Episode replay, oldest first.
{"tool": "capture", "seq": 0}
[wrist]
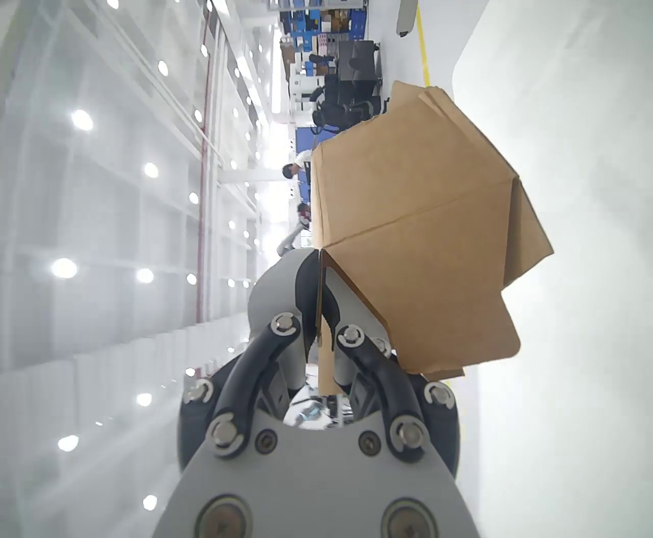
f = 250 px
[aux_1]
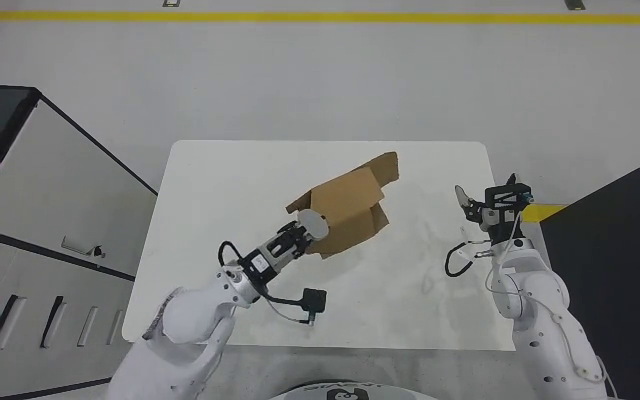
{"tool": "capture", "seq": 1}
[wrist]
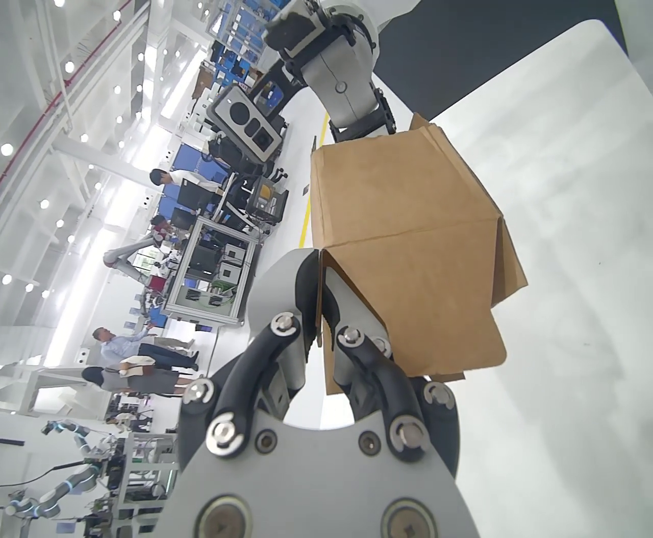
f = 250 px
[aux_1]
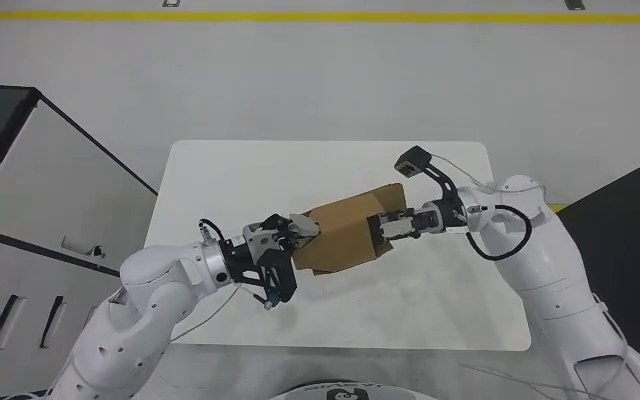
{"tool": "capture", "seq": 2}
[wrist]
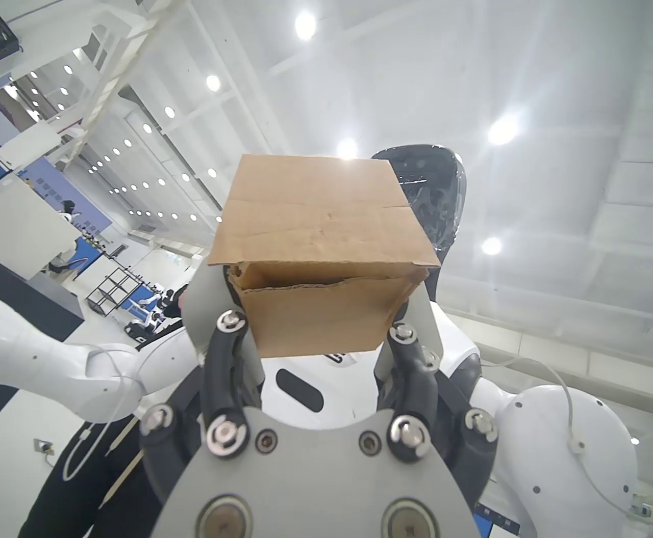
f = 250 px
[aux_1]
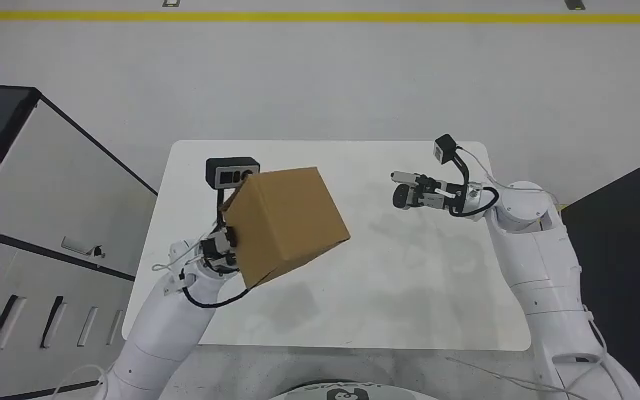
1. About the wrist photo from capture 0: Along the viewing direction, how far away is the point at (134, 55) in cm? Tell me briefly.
The camera is 403 centimeters from the point at (134, 55).
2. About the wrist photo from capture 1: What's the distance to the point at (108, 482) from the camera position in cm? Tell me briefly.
Looks like 249 centimeters.
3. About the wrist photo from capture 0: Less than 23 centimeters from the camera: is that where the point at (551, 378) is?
no
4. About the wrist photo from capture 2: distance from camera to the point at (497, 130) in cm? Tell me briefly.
The point at (497, 130) sits about 585 centimeters away.
